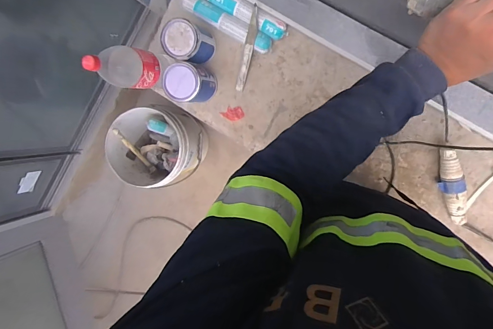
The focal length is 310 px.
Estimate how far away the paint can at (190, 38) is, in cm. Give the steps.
Edges: (162, 28), (210, 59)
Actual size across the view ≈ 14.9 cm
Apparent size = √((210 - 162)² + (59 - 28)²) = 57 px
Distance = focal length × actual size / apparent size = 310 × 14.9 / 57 = 81.0 cm
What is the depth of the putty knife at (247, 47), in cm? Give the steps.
Edges: (257, 5), (237, 91)
Actual size across the view ≈ 23.3 cm
Apparent size = √((257 - 237)² + (91 - 5)²) = 88 px
Distance = focal length × actual size / apparent size = 310 × 23.3 / 88 = 82.1 cm
